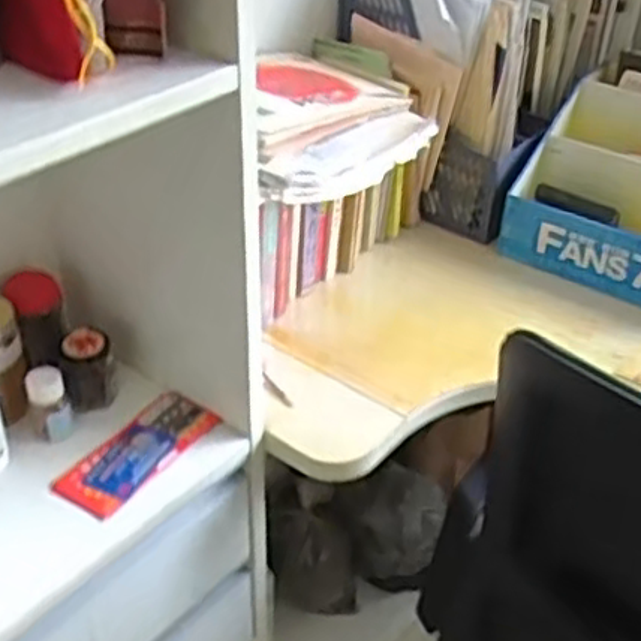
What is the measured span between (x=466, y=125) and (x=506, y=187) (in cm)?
10.9

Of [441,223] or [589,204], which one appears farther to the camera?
[441,223]

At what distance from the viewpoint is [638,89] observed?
1186 mm

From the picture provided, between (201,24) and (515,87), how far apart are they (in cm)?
56.6

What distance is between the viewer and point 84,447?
0.905 meters

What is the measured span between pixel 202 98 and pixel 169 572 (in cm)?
48.4

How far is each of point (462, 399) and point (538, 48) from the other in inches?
21.13

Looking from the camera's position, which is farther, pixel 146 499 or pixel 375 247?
pixel 375 247

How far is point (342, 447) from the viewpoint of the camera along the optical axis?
897mm

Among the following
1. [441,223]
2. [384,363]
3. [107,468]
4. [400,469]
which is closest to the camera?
[107,468]

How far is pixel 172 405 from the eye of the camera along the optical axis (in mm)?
926

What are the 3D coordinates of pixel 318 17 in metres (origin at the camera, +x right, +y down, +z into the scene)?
(-0.002, -0.439, 1.311)

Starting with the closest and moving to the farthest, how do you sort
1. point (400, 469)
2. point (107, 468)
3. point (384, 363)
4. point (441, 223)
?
point (107, 468) < point (384, 363) < point (441, 223) < point (400, 469)

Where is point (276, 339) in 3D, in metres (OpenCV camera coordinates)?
(-0.050, 0.021, 1.030)

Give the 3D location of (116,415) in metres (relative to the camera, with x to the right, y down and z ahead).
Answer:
(-0.211, 0.098, 0.940)

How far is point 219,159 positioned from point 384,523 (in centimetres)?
91.8

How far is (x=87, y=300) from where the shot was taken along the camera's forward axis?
3.277 ft

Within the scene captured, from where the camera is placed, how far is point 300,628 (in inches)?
57.43

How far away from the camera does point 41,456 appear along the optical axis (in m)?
0.875

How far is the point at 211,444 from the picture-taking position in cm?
88.5

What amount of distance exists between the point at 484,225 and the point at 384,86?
0.240m

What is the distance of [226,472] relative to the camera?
90.3 centimetres

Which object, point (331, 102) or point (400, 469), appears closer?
point (331, 102)
